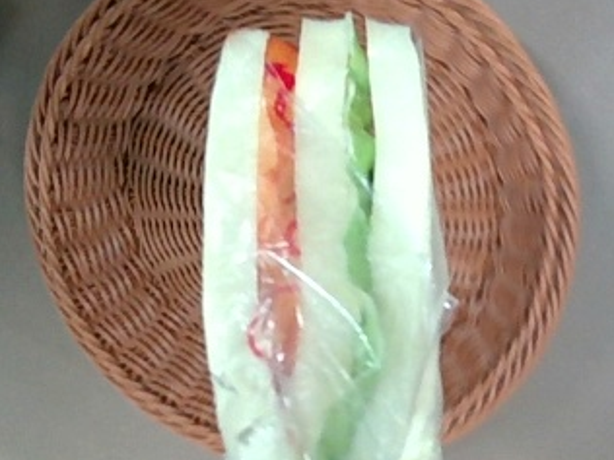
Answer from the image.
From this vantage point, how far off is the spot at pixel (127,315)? 45.7cm
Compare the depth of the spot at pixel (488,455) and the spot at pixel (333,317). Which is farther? the spot at pixel (488,455)
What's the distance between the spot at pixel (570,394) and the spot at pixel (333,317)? 35.8cm
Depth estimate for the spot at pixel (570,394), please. 44.0cm
